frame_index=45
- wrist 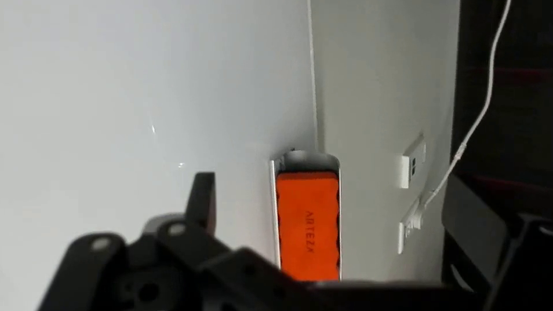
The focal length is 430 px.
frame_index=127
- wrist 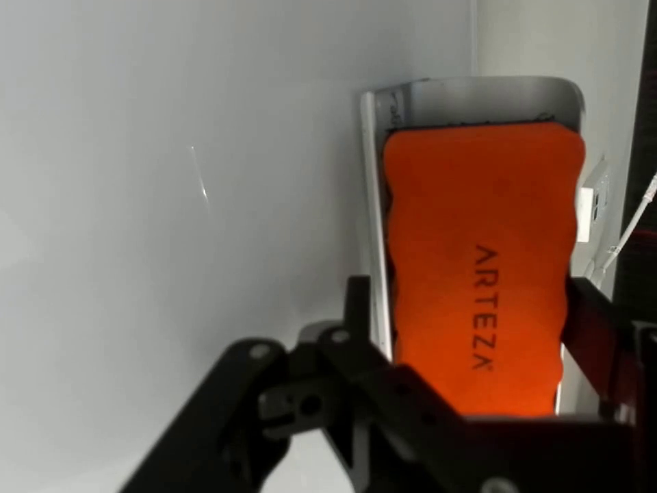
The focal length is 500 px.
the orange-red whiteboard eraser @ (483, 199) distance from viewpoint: 14.1 cm
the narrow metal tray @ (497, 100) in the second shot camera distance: 15.7 cm
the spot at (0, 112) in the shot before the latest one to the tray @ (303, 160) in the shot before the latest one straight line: 27.1 cm
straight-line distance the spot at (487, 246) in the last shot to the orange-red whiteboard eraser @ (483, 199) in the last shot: 1.5 cm
